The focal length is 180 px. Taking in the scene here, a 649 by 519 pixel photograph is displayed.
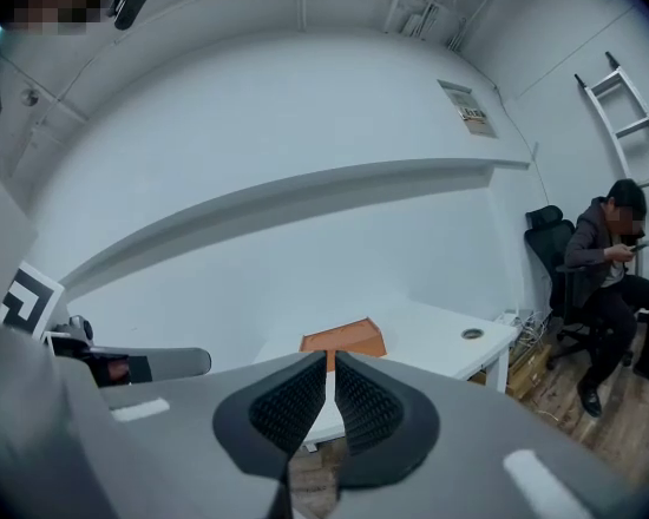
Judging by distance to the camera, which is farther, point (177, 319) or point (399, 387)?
point (177, 319)

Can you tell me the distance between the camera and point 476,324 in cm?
44.8

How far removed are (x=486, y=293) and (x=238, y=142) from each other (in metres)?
1.815

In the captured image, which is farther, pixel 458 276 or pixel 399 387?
pixel 458 276

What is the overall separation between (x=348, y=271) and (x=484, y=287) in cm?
100.6

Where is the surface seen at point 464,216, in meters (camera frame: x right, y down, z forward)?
(0.956, -0.302, 1.014)

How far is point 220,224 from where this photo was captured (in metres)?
0.902

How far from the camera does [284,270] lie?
909 mm

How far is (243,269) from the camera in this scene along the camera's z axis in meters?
0.892

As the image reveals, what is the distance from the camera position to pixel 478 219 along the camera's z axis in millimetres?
1024

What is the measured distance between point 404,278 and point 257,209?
89.8 centimetres

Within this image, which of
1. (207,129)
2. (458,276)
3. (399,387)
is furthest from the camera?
(458,276)

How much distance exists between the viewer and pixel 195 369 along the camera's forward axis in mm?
116

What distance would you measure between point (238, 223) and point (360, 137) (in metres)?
0.795

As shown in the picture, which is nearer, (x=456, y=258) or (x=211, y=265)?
(x=211, y=265)

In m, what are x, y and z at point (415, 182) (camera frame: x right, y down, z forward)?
(0.578, -0.496, 1.008)

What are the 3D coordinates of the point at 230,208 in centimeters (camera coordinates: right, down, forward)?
(-51.5, -28.3, 90.4)

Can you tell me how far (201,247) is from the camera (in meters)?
0.884

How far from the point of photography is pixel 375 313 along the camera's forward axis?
88.8 centimetres

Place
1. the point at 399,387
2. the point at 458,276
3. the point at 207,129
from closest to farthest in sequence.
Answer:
the point at 399,387 < the point at 207,129 < the point at 458,276

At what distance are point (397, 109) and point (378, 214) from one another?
27.52 inches

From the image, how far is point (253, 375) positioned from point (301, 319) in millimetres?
864

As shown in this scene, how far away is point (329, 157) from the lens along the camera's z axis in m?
0.806
